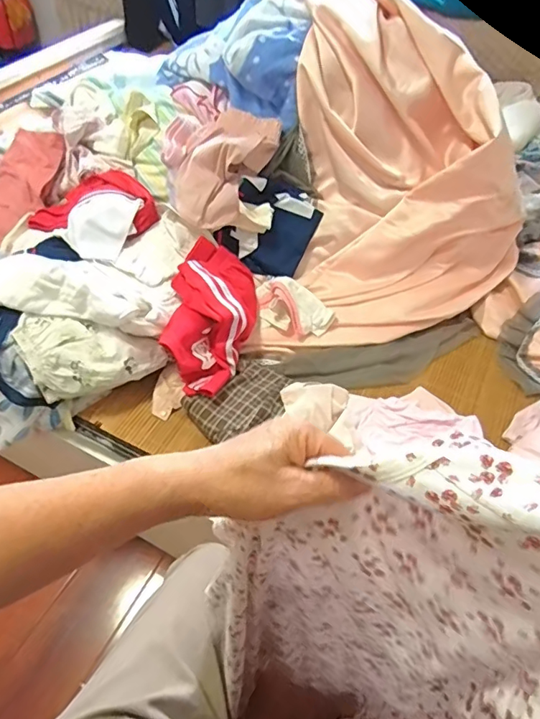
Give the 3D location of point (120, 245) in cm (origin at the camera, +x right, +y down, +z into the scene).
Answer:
(-26.2, -20.2, 87.8)

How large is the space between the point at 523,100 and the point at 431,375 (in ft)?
3.032

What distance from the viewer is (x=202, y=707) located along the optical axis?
524mm

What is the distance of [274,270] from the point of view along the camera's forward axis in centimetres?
96.5

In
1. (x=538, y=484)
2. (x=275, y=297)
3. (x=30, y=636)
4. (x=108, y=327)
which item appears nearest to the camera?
(x=538, y=484)

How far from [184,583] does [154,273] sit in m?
0.500

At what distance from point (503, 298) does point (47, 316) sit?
0.852 m

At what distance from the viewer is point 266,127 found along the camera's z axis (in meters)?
0.896

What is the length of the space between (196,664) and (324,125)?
851mm

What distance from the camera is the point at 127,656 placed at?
0.560 m

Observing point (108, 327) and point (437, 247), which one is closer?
point (108, 327)

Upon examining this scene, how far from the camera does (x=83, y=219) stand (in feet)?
2.811

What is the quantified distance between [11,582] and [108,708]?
28.2 centimetres

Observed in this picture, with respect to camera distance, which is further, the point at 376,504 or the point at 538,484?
the point at 376,504

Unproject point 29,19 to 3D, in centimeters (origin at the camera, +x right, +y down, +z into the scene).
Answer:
(-89.7, -127.3, 184.8)

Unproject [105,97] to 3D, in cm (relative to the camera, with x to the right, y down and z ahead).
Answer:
(-33.9, -54.1, 102.4)

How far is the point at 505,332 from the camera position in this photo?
3.150 feet

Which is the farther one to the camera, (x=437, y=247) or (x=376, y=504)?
(x=437, y=247)

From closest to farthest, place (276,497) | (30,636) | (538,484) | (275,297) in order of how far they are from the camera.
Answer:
(538,484) < (276,497) < (275,297) < (30,636)

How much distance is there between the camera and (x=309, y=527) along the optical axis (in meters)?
0.352

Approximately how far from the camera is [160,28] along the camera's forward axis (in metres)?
1.663

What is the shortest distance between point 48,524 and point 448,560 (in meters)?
0.241

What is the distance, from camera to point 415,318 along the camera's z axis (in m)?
0.957
